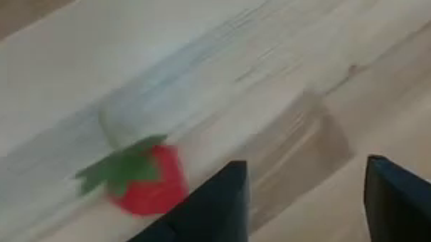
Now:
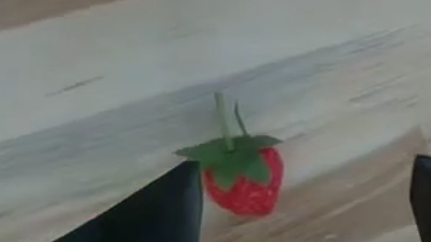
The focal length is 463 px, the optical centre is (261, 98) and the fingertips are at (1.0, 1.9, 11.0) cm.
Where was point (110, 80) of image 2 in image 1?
out of view
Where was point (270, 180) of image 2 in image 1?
[166, 176]
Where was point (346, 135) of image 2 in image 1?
[241, 114]
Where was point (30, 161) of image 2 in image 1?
out of view
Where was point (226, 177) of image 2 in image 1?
[126, 186]
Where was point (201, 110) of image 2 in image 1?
[91, 131]
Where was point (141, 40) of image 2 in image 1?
[16, 81]
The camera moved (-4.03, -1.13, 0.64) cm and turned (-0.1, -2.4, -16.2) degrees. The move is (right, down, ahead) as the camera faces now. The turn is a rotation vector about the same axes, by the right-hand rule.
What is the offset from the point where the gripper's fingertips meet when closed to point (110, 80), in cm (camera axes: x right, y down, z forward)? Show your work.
Match in image 1: out of view, so can't triangulate
Depth by eye ≈ 19.2 cm
Right of the camera = (x − centre x) × depth / focal length = (110 − 261) × 19.2 / 463 = -6.3 cm
Down from the camera = (y − centre y) × depth / focal length = (80 − 98) × 19.2 / 463 = -0.7 cm
From the fingertips = (right, down, depth) − fingertips = (-6.3, -0.7, 19.2) − (1.0, 1.9, 11.0) = (-7.3, -2.6, 8.2) cm
If I closed now, would that point be between the fingertips? no
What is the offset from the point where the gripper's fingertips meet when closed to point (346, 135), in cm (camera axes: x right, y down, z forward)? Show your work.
Match in image 1: (241, 114)
Lens distortion: small
With the camera's turn undone = (241, 114) rotated by (0.1, 2.4, 16.2) degrees = (257, 110)
Parallax in x = 257 − 346 = -89 px
Pixels from centre = 257 − 261 = -4 px
Depth = (focal length × move right − pixels from centre × move ahead) / parallax = (463 × (-4.03) − (-4) × 0.64) / (-89) = (-1865.89 − (-2.56)) / (-89) = -1863.33 / (-89) = 20.9 cm
Right of the camera = (x − centre x) × depth / focal length = (346 − 261) × 20.9 / 463 = 3.8 cm
Down from the camera = (y − centre y) × depth / focal length = (135 − 98) × 20.9 / 463 = 1.7 cm
From the fingertips = (right, down, depth) − fingertips = (3.8, 1.7, 20.9) − (1.0, 1.9, 11.0) = (2.8, -0.2, 9.9) cm
If I closed now, would that point be between the fingertips? no
